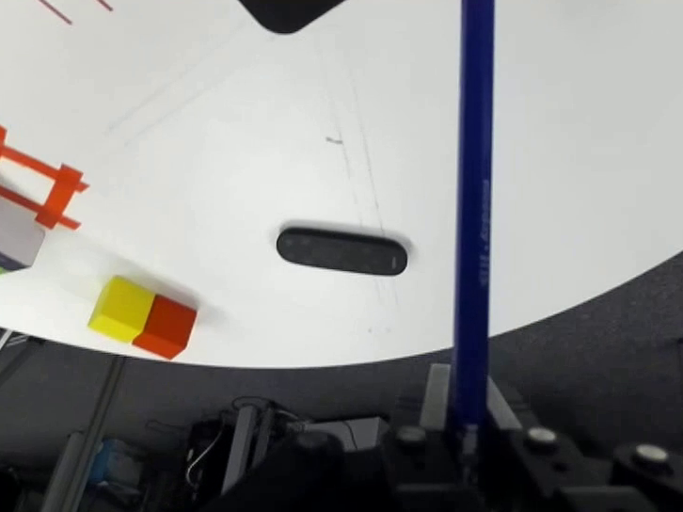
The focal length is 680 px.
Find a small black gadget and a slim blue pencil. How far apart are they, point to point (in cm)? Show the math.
Small black gadget: pixel (343, 252), depth ≈ 59.8 cm
Slim blue pencil: pixel (473, 206), depth ≈ 14.6 cm
Difference in the image plane ≈ 4.7 cm
Depth difference = 59.8 - 14.6 = 45.2 cm
Straight-line distance = √(difference in the image plane² + depth difference²) = √(4.7² + 45.2²) = 45.4 cm
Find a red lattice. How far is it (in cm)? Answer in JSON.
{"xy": [31, 163], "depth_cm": 58.6}
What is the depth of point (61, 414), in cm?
344.1
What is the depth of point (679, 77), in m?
0.404
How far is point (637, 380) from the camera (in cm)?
226.0
